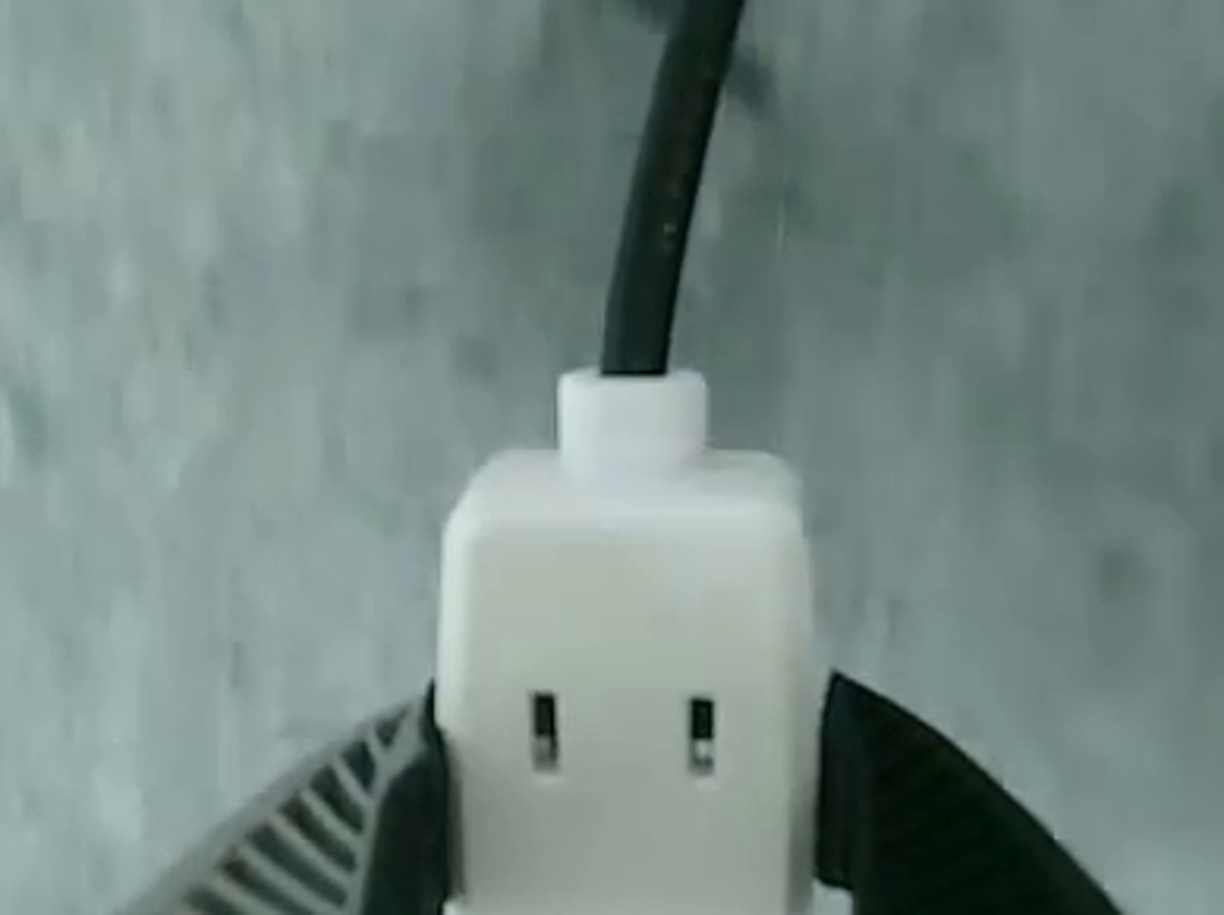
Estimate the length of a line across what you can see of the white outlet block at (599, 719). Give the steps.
Actual size ≈ 3.2 cm
Endpoints: (434, 713), (820, 729)
Size in pixels = √((820 − 434)² + (729 − 713)²) = 386 px
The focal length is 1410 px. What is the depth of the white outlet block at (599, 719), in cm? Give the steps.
Depth = focal length × actual size ÷ size in pixels = 1410 × 3.2 ÷ 386 = 11.7 cm
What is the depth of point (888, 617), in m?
0.192
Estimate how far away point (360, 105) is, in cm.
19.9
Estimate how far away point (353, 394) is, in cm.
21.2
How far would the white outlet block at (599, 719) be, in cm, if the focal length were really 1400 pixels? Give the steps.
Depth = focal length × actual size ÷ size in pixels = 1400 × 3.2 ÷ 386 = 11.6 cm
